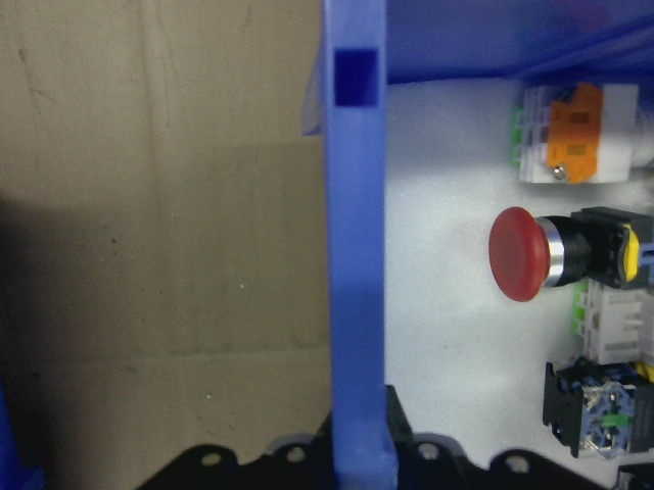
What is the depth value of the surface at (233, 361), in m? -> 0.298
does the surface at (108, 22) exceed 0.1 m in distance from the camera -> yes
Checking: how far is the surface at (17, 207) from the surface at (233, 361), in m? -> 0.156
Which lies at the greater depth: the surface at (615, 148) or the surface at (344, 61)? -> surface at (615, 148)
